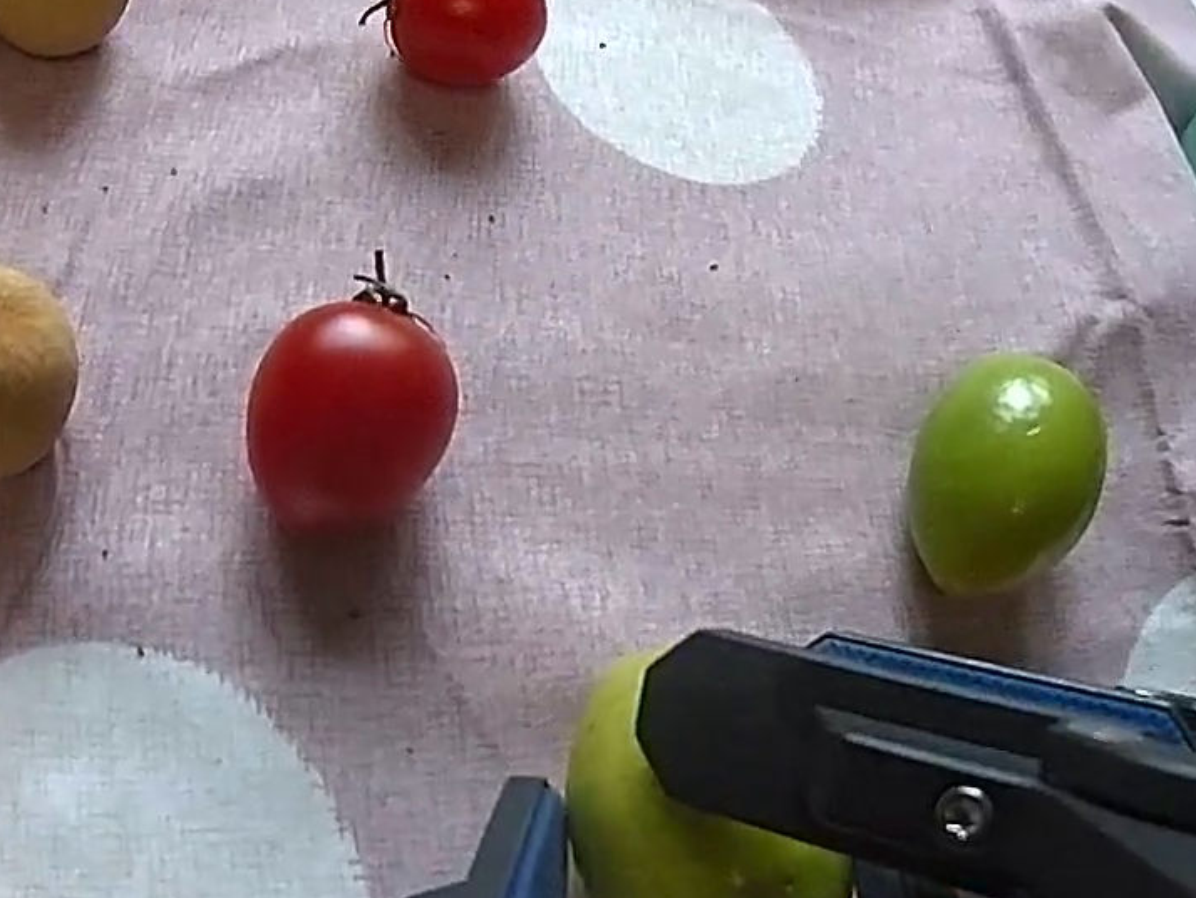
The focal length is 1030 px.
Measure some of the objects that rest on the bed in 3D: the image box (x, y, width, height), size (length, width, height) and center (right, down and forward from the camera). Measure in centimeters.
- red tomato: [246, 253, 213, 278]; [2.7, 2.6, 2.4]; [-3.4, -0.2, 13.4] cm

